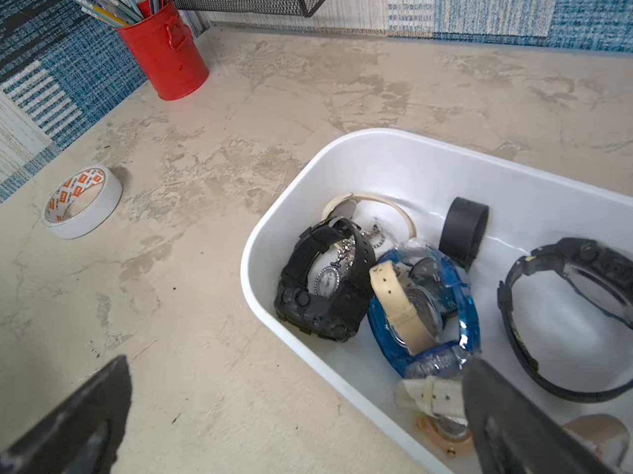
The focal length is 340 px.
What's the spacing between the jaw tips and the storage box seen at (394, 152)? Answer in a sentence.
From the fingertips, the distance to the storage box seen at (394, 152) comes to 21 cm.
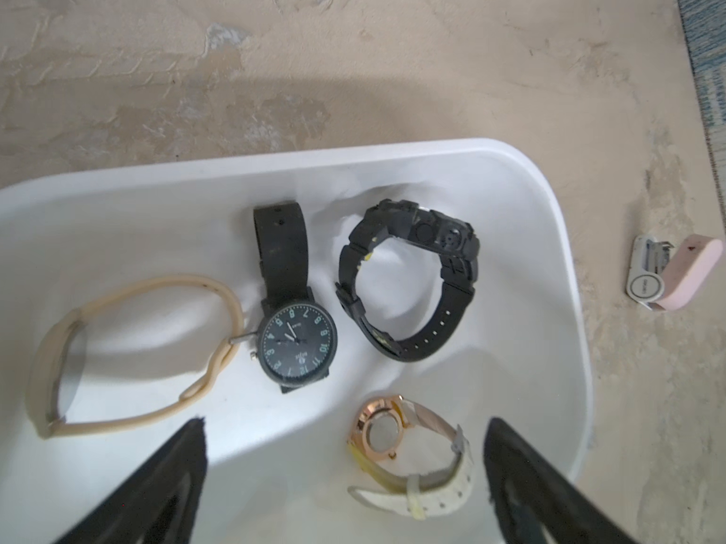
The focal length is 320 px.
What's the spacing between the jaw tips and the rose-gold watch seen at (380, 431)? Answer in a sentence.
From the fingertips, the distance to the rose-gold watch seen at (380, 431) comes to 10 cm.
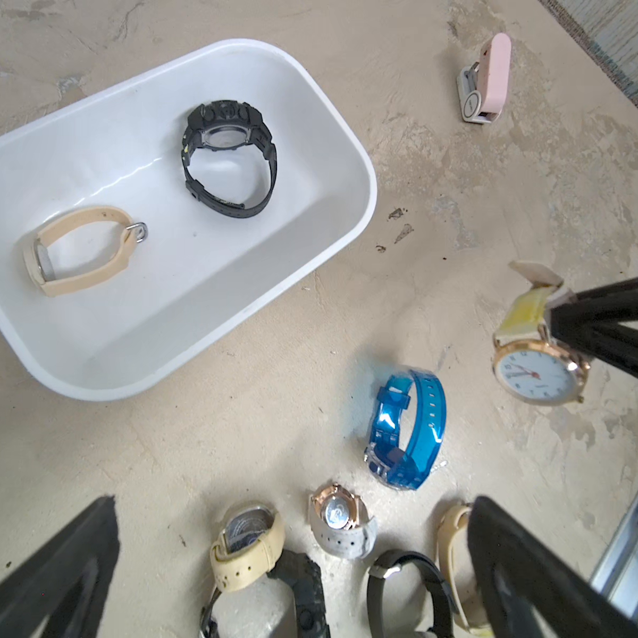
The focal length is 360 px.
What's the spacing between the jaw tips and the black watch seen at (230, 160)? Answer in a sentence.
From the fingertips, the distance to the black watch seen at (230, 160) comes to 27 cm.
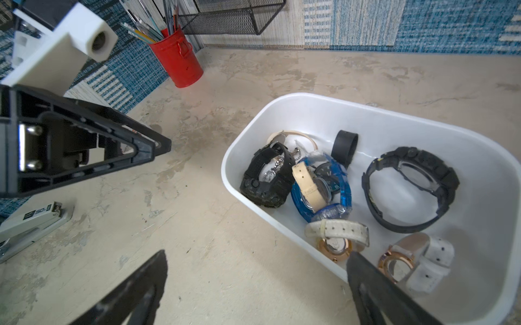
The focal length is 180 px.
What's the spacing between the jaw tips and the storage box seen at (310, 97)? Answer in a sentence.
From the fingertips, the distance to the storage box seen at (310, 97) comes to 22 cm.
